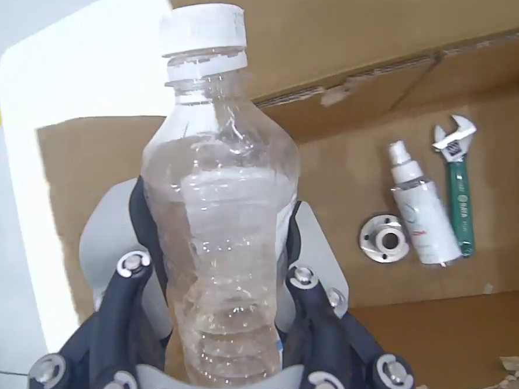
1. I'm about to grab the metal flange. How wide is it? Tell me briefly.
Roughly 4.8 cm.
2. how far is it the green-handled wrench seen at x=457, y=188 to the metal flange seen at x=383, y=244
Tell me briefly.
Around 9.7 cm.
3. Estimate the distance between the camera and the green-handled wrench. Tell me briefly.
Around 29.0 cm.
4. Find the depth of the metal flange. Tell me briefly.
Depth: 31.2 cm.
